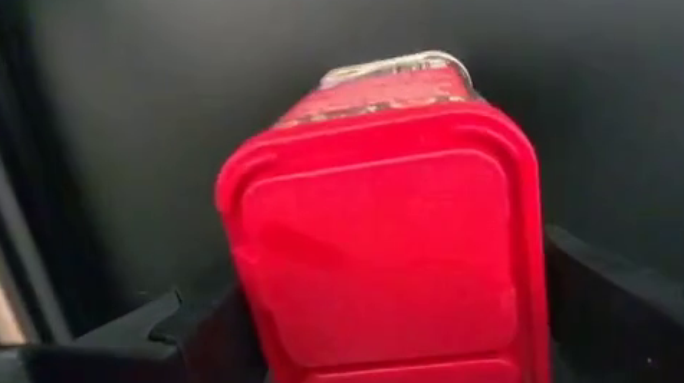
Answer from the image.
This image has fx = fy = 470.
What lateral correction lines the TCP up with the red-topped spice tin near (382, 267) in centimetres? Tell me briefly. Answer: Something like 0.7 cm left.
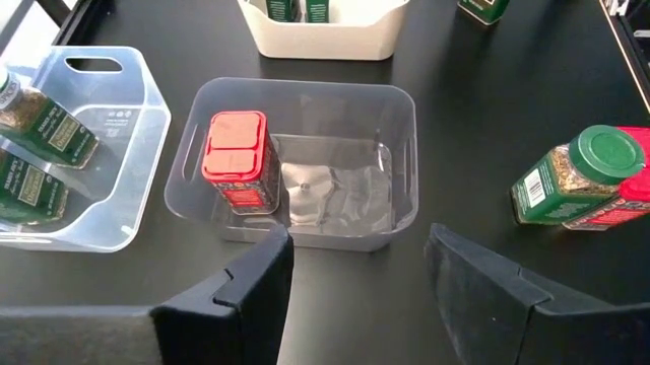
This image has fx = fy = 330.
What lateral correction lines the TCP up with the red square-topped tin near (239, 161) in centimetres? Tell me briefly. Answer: Something like 8.1 cm left.
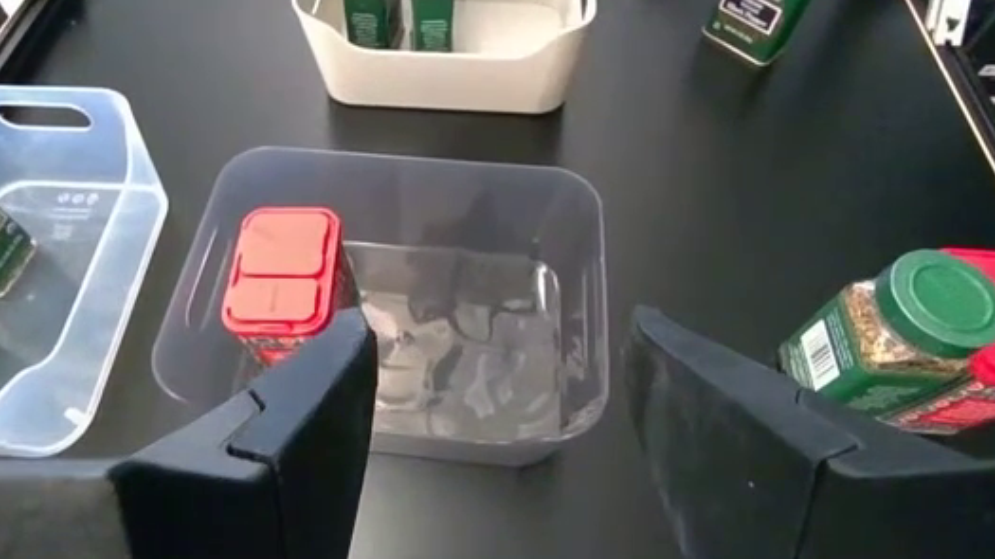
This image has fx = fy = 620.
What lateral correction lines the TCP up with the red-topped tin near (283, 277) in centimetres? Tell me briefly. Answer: Something like 8.3 cm left.
